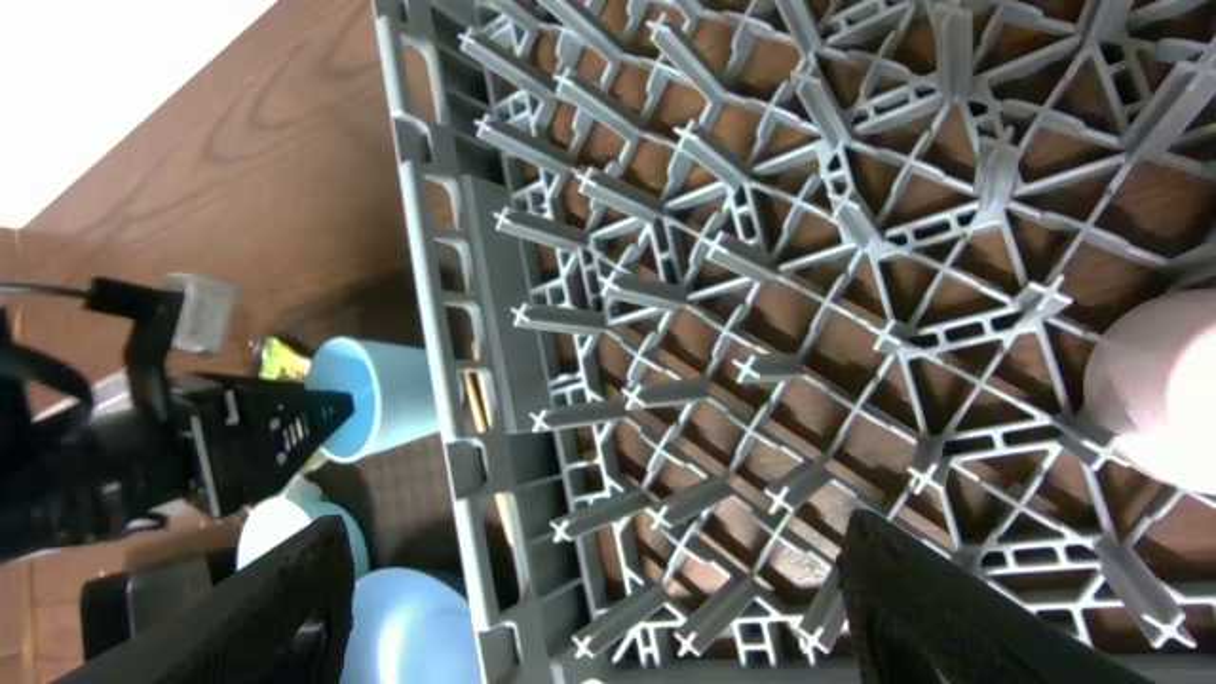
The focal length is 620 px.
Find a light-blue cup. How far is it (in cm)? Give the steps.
Pixel: (377, 371)
Opposite edges: (359, 340), (384, 450)
Apparent span = √((384 - 359)² + (450 - 340)²) = 113 px
Real span ≈ 7.0 cm
Distance = focal length × real span / apparent span = 620 × 7.0 / 113 = 38.4 cm
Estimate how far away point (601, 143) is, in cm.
38.7
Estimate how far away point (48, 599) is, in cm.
79.5
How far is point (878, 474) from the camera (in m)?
0.302
